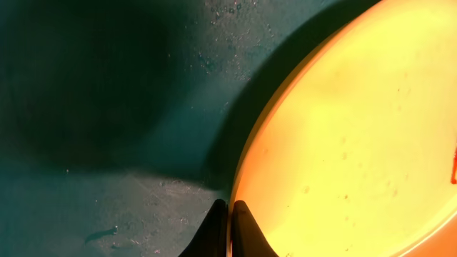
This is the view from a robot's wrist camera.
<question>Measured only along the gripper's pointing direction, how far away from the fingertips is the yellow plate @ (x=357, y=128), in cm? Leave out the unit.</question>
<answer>2.7</answer>
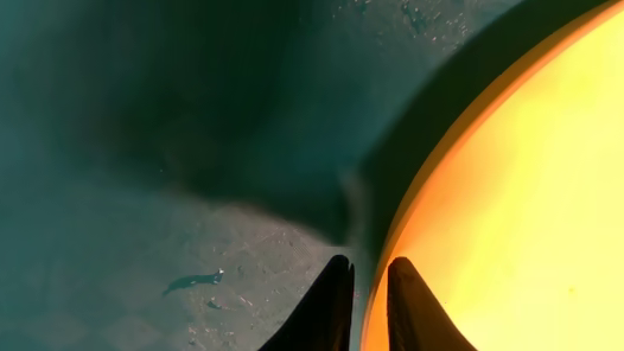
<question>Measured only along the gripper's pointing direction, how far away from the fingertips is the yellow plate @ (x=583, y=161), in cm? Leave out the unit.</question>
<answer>1.9</answer>
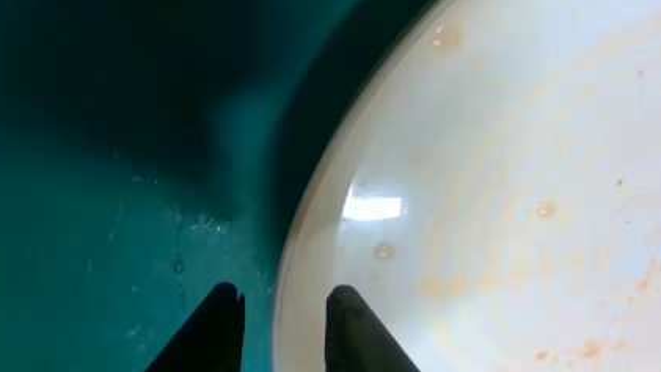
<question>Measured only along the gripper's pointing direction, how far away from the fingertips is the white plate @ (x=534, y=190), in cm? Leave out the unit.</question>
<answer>2.0</answer>
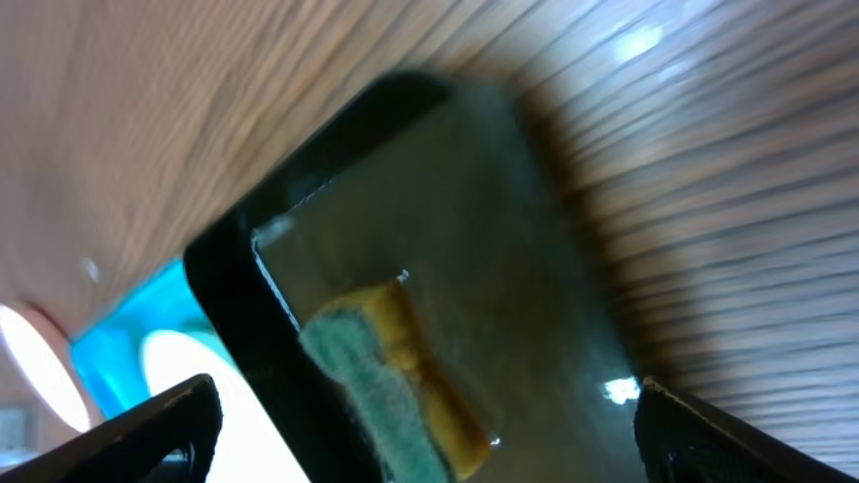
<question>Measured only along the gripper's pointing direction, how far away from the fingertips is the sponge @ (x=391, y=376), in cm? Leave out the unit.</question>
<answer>7.7</answer>
